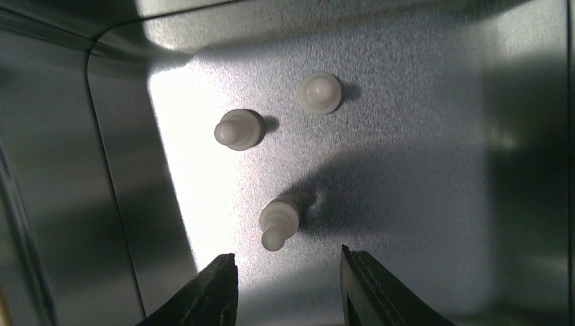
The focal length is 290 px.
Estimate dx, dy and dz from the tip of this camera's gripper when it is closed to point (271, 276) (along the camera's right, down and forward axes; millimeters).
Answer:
(-9, 14, 31)

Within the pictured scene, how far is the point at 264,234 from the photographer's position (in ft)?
0.342

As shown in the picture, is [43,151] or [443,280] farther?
[443,280]

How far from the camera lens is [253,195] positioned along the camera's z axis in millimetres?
121

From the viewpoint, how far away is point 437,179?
0.115m

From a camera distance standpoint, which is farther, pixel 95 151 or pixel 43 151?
pixel 95 151

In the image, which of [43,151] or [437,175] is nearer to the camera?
[43,151]

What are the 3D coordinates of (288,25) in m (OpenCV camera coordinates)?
(0.000, -0.052, 0.109)

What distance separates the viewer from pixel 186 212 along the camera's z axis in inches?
4.89

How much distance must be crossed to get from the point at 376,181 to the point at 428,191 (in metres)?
0.021

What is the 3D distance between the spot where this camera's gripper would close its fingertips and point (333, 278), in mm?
37

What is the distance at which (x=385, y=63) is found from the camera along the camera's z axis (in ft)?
0.358

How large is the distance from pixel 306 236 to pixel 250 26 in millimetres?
86

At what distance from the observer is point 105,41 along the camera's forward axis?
0.114m

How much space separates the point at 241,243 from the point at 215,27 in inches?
3.45

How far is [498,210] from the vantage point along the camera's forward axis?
115mm

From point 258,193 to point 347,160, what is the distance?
0.127ft

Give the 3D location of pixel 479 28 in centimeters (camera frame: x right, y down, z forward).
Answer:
(6.9, -5.0, 10.5)

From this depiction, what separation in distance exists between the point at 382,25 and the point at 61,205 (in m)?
0.128

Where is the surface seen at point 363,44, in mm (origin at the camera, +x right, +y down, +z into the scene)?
(28, -45, 108)

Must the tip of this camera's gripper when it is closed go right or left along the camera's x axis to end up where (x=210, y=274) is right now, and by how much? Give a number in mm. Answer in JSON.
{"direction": "left", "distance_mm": 23}

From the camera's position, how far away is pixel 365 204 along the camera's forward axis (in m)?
0.119

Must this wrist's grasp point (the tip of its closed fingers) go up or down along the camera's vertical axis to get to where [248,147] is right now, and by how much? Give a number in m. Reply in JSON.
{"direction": "up", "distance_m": 0.041}

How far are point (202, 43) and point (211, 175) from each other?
0.052 m

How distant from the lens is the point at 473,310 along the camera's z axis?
4.82 inches
